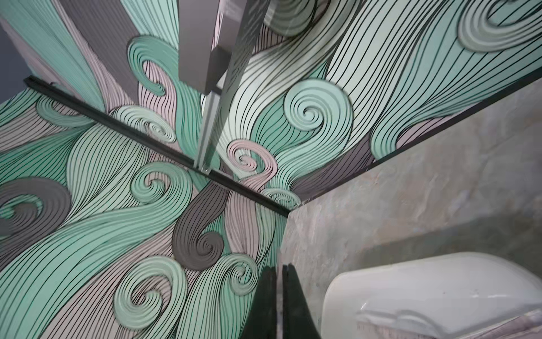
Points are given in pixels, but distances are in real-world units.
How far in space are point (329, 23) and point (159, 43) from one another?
1.070 feet

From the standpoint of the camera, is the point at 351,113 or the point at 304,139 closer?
the point at 351,113

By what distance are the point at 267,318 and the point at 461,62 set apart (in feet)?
1.321

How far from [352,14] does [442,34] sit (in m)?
0.129

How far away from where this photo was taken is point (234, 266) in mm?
646

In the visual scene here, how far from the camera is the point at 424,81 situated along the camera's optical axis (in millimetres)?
312

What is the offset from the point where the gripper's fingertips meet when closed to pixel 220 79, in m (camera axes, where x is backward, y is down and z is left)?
(-0.159, -0.160, 0.075)

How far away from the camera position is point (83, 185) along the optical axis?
1.786 feet

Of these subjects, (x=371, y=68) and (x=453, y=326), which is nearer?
(x=453, y=326)

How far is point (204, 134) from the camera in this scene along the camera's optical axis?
0.507 metres

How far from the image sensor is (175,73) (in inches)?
16.59

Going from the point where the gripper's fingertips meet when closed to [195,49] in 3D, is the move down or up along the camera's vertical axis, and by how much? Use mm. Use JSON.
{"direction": "up", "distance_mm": 174}

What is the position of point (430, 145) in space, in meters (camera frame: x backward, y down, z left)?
(-0.317, -0.034, -0.257)

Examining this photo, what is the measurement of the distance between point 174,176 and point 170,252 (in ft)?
0.757

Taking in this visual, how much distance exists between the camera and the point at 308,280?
43.8cm

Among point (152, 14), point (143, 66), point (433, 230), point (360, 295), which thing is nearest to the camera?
point (433, 230)

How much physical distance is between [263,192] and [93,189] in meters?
0.516

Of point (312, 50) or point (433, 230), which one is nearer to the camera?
point (433, 230)

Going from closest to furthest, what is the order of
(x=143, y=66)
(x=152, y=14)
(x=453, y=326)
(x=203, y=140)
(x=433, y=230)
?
1. (x=453, y=326)
2. (x=433, y=230)
3. (x=152, y=14)
4. (x=143, y=66)
5. (x=203, y=140)

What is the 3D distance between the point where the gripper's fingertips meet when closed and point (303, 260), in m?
0.442

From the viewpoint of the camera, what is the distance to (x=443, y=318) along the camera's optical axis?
0.677 ft

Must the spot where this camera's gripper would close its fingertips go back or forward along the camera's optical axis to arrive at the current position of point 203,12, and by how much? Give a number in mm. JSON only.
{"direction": "forward", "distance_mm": 93}

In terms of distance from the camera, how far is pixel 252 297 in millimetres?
638

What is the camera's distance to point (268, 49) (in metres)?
0.331

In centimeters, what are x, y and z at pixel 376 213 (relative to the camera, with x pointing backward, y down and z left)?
(-35.4, 8.0, -18.7)

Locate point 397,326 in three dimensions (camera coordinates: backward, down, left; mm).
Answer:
(-243, 190, -155)

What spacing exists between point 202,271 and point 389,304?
1.737 feet
